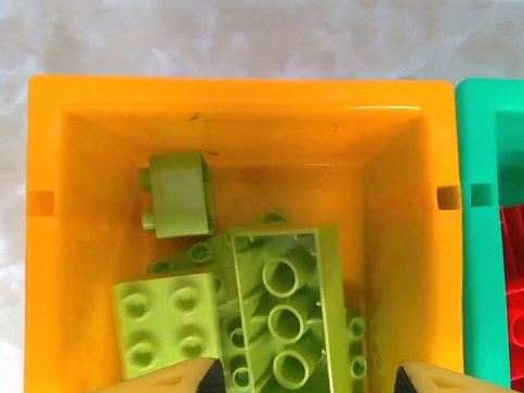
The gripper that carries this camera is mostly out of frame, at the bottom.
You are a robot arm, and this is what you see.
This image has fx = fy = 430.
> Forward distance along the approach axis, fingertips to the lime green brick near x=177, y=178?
8.0 cm.
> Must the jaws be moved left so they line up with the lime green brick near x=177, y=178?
Yes.
